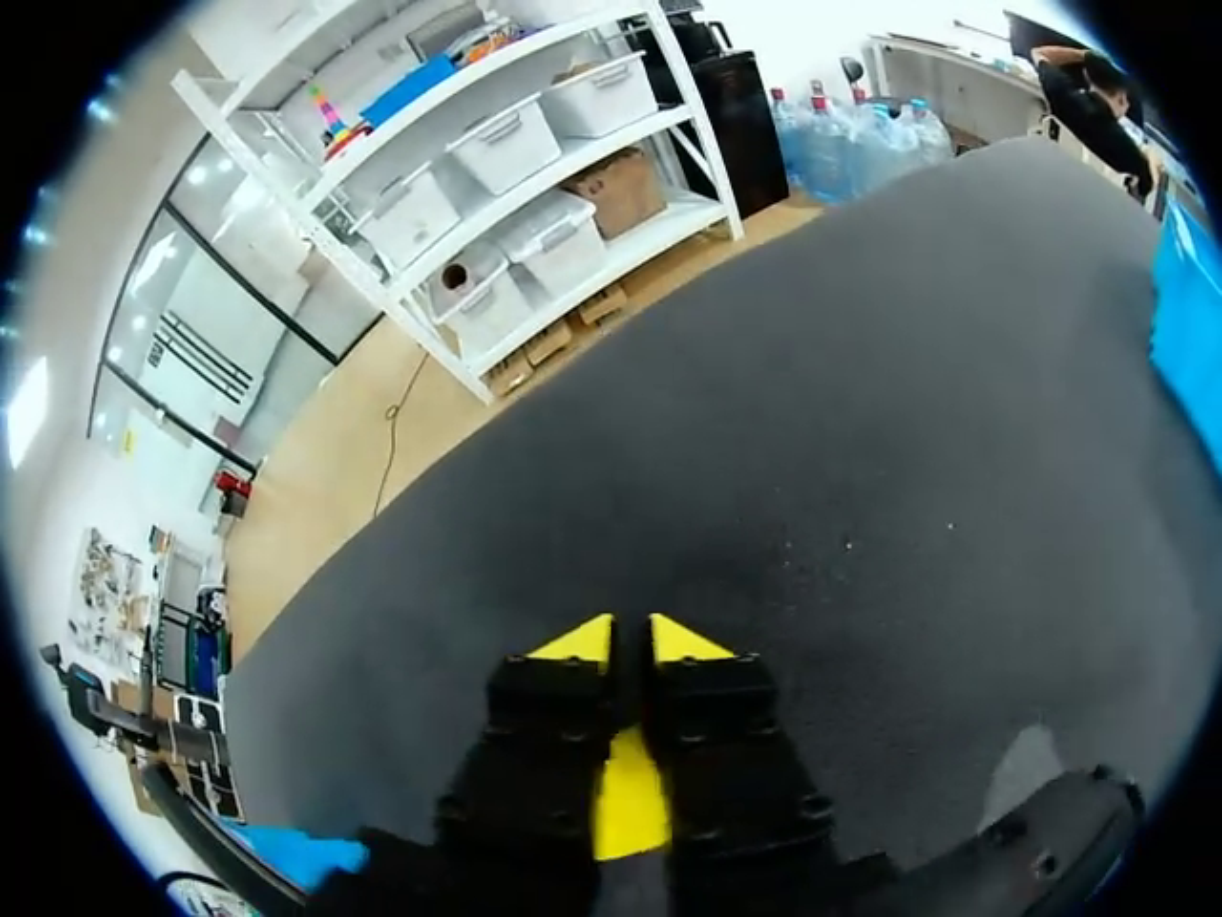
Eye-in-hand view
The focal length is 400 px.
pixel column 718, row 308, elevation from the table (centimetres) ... 0
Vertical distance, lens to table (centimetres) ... 12
